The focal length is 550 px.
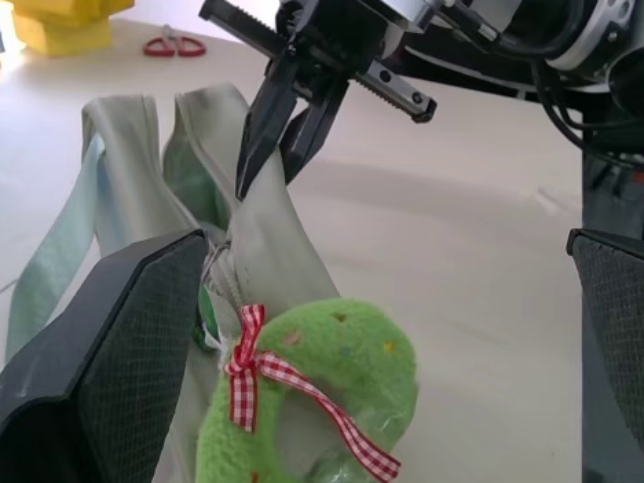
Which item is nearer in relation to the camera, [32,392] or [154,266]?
[32,392]

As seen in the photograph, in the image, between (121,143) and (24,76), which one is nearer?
(121,143)

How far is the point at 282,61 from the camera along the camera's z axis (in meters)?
0.252

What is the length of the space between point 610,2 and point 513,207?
25.6cm

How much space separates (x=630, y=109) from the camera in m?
0.312

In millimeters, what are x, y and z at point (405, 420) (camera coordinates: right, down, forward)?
(30, 63, 194)

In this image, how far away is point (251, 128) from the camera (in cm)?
24.6

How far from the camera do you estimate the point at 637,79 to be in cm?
29.0

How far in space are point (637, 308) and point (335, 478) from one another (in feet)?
0.439

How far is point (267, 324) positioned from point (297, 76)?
0.417 ft

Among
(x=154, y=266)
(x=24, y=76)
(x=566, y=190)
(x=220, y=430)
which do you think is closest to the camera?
(x=154, y=266)

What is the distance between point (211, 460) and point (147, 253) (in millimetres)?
111

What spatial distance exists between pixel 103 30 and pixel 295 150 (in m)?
0.683

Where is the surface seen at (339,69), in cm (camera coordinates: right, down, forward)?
(0.9, -8.3, 25.7)

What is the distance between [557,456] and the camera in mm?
295

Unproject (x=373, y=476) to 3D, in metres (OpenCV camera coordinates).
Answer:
(0.017, 0.078, 0.182)

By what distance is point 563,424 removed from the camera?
0.311 meters

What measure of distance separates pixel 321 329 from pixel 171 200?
9.7 centimetres

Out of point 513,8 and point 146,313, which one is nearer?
point 146,313

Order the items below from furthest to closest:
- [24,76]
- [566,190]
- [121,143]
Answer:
[24,76] > [566,190] > [121,143]

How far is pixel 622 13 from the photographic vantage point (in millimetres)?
283

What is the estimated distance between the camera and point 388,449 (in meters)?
0.192

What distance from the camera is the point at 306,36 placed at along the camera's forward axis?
9.52 inches
